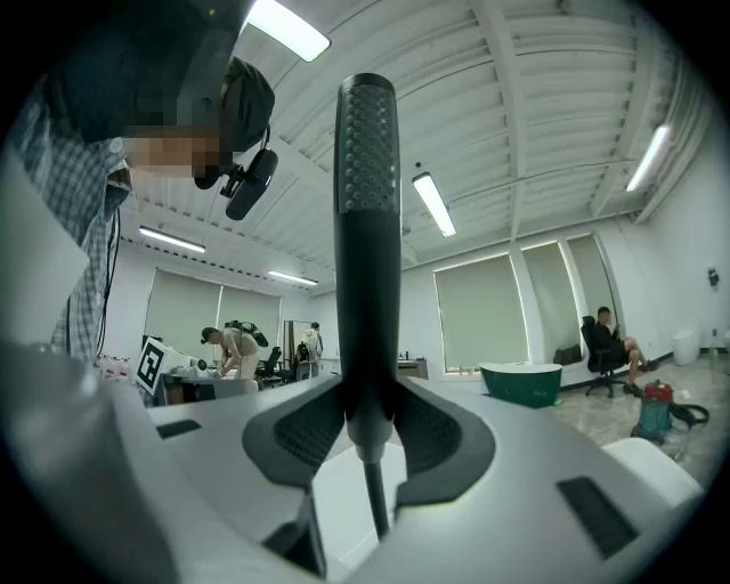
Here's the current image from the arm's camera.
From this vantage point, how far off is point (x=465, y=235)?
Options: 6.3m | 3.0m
3.0m
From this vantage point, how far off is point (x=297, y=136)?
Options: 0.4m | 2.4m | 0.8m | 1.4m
1.4m
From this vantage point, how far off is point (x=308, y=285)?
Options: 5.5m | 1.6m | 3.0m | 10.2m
5.5m
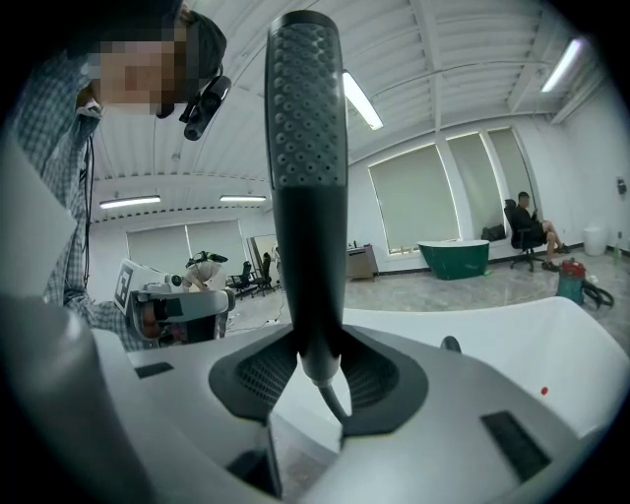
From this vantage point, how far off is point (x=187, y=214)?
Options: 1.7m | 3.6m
3.6m
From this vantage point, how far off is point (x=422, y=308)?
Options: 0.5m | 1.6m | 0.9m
1.6m
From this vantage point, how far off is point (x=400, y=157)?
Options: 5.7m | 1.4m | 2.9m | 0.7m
2.9m
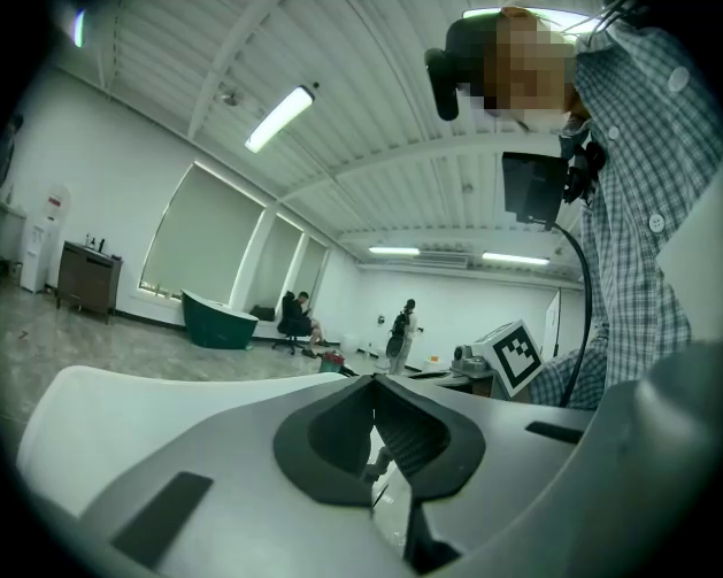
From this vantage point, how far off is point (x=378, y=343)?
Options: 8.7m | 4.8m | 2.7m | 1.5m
4.8m
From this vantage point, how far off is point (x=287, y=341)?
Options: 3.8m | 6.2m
3.8m
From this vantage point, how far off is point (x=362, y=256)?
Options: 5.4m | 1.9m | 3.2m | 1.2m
5.4m
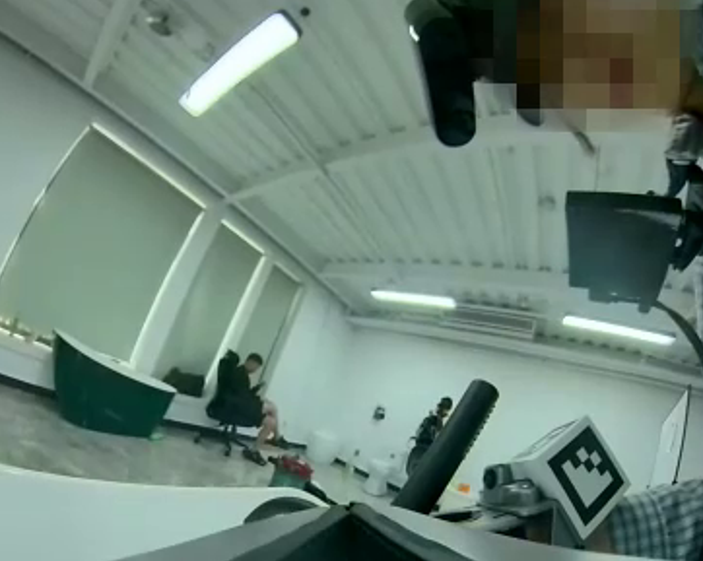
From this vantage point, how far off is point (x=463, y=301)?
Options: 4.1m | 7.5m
4.1m
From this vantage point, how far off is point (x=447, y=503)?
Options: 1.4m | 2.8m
2.8m
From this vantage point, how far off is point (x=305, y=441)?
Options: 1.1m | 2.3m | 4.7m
4.7m
